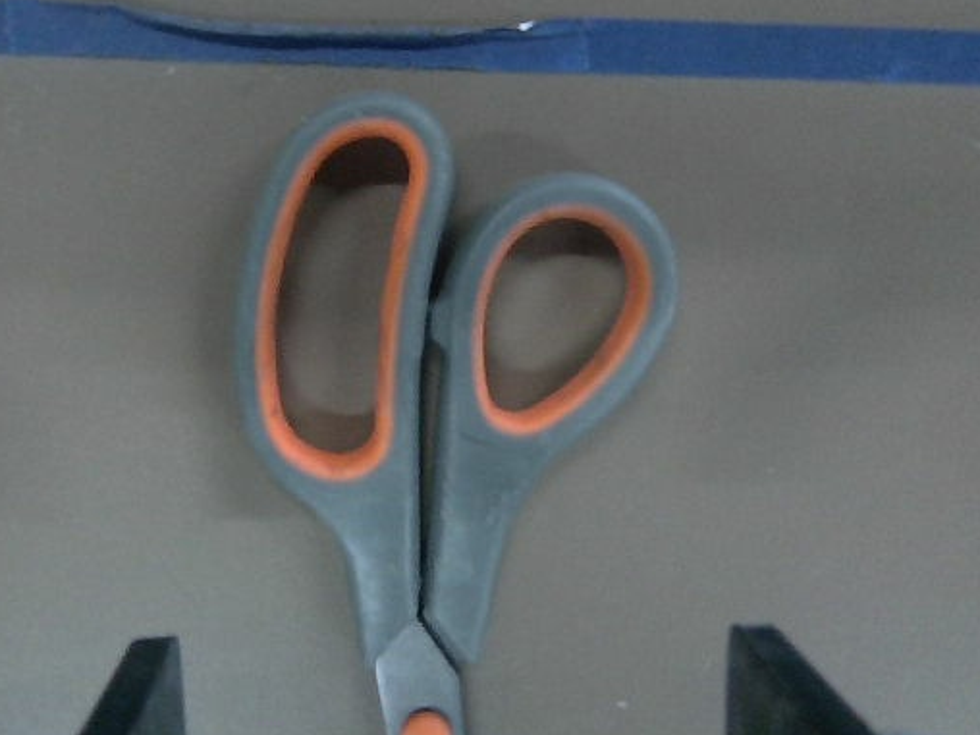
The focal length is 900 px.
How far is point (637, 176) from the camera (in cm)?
16.8
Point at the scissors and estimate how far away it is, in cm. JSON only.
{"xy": [423, 593], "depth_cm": 17.7}
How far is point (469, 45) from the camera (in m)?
0.163
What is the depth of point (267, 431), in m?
0.166
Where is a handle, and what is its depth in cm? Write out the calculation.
Position in the image: (363, 487)
Opposite edges: (237, 366), (418, 381)
Apparent size = √((418 − 237)² + (381 − 366)²) = 182 px
True size ≈ 3.4 cm
Depth = focal length × true size ÷ apparent size = 900 × 3.4 ÷ 182 = 16.8 cm
